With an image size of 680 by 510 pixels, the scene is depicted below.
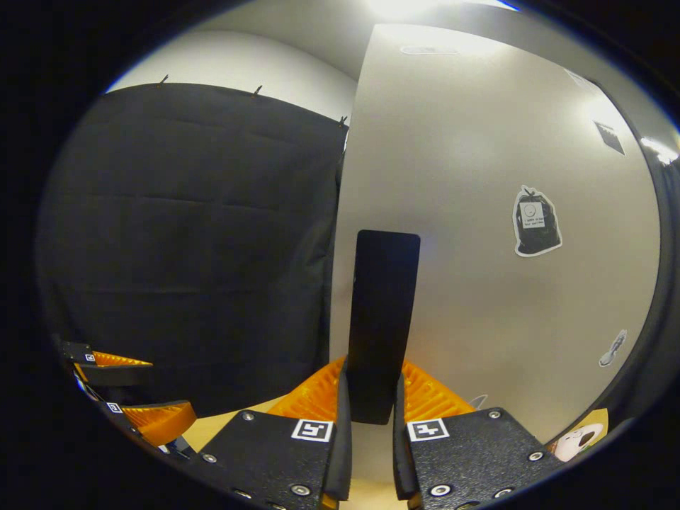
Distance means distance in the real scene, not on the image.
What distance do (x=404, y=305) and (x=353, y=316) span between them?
2.8cm

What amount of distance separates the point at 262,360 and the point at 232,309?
24.1 cm

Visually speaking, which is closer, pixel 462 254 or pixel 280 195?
pixel 462 254

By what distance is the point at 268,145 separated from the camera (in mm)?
745

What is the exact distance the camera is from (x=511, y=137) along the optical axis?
0.111m

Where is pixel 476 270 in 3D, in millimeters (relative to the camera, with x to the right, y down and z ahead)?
(87, 11, 125)

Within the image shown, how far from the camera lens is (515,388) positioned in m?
0.105

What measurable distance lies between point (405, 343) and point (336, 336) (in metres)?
0.059

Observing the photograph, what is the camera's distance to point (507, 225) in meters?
0.116

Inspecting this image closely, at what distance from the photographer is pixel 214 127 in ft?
1.961

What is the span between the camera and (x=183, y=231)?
22.08 inches

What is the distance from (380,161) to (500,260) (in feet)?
0.380

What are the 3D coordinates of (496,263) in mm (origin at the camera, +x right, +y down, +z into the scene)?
(100, 6, 120)

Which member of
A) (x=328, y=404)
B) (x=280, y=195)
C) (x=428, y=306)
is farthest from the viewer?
(x=280, y=195)

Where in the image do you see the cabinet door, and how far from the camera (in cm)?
[483,234], 12.3 cm

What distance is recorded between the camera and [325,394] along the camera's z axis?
0.096 meters

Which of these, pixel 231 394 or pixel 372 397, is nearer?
pixel 372 397

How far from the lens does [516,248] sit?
0.373 feet
